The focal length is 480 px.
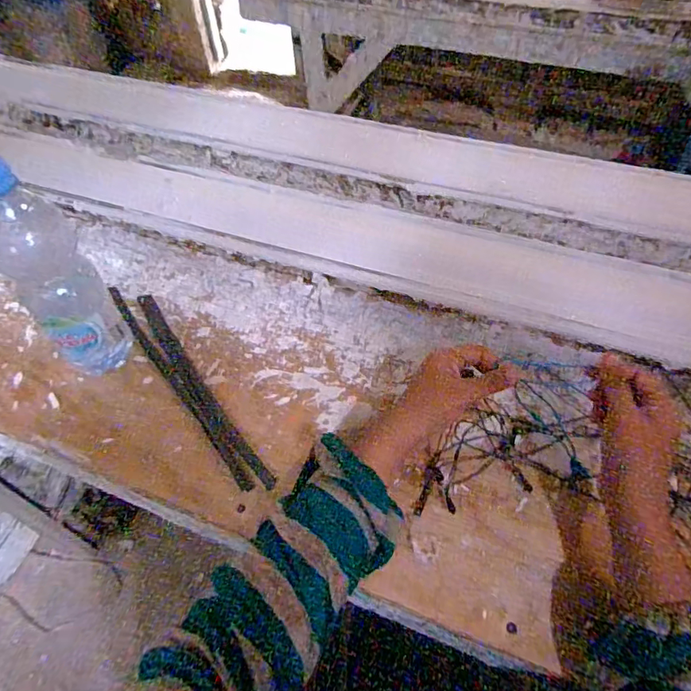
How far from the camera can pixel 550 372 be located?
1.664 feet

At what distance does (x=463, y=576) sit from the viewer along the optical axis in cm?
40.5

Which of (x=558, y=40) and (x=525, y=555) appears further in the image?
(x=558, y=40)

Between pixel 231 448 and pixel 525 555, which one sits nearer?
pixel 525 555

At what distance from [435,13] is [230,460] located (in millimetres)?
1365

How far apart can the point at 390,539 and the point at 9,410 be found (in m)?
0.409

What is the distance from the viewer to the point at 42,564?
3.976ft

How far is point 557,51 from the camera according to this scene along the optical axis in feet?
4.006

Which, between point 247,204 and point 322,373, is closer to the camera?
point 322,373

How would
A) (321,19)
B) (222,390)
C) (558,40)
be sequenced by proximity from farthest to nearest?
(321,19)
(558,40)
(222,390)

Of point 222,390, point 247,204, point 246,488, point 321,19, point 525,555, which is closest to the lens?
point 525,555

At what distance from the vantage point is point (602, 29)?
1.164 meters

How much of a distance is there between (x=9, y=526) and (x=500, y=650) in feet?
4.326

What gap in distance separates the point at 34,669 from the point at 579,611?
1.244 metres

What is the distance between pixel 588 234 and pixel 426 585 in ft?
1.539

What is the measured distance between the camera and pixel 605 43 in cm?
118.5

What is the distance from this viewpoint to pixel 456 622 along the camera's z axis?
1.280ft

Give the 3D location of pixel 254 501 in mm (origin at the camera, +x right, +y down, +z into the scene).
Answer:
(-80, 136, 444)

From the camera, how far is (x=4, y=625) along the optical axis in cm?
117.1

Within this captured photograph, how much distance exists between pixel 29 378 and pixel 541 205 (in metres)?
0.641

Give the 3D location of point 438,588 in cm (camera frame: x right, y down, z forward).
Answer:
(7.5, 19.1, 40.1)

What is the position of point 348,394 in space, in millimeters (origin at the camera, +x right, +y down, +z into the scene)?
(4, 48, 504)

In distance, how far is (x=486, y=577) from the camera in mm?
403
